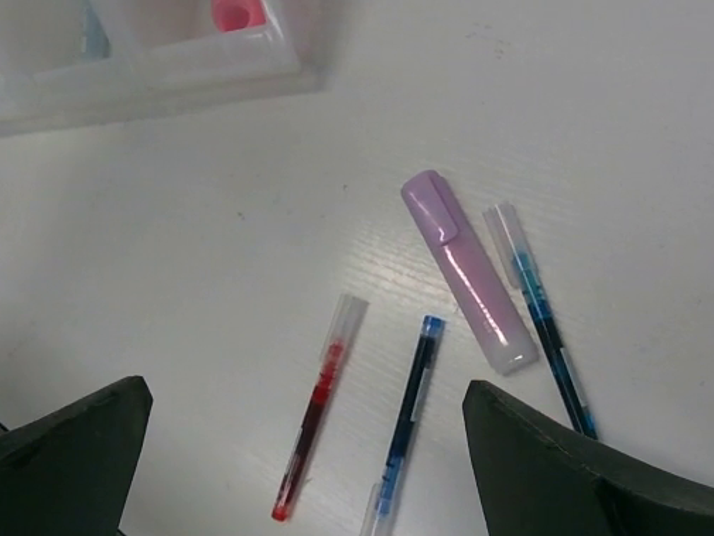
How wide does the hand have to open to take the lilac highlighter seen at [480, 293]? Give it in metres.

About 0.024 m across.

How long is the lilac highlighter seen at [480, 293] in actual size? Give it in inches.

Roughly 4.6 in.

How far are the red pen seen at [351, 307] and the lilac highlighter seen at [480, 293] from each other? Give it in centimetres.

About 7.7 cm apart.

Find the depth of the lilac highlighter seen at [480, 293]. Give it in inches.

About 11.2 in from the camera.

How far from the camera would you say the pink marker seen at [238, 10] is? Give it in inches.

About 13.7 in.

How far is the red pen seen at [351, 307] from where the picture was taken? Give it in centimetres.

About 32.7 cm.

